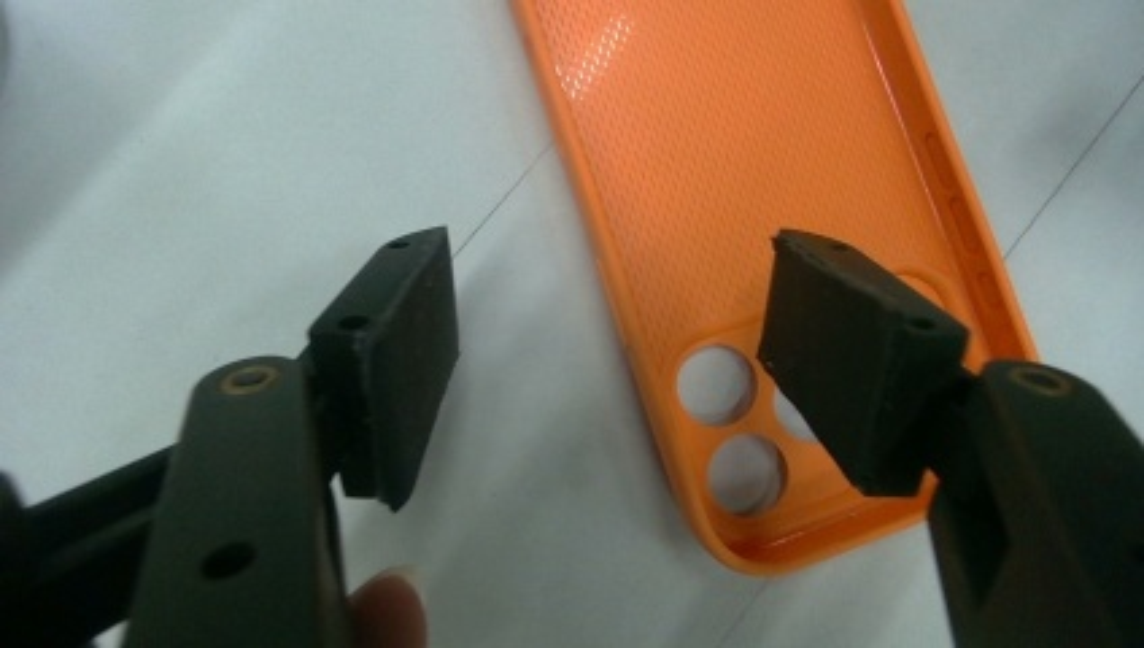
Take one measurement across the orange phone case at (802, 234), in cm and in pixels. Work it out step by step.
True size ≈ 7.9 cm
Edges: (611, 300), (966, 178)
Apparent size = √((966 - 611)² + (300 - 178)²) = 375 px
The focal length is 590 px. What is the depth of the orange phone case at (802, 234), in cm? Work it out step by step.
Distance = focal length × true size / apparent size = 590 × 7.9 / 375 = 12.4 cm
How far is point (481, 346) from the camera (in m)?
0.121
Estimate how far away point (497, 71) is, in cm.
12.4
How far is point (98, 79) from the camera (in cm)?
11.6
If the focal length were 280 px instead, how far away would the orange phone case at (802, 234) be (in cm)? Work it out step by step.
Distance = focal length × true size / apparent size = 280 × 7.9 / 375 = 5.9 cm
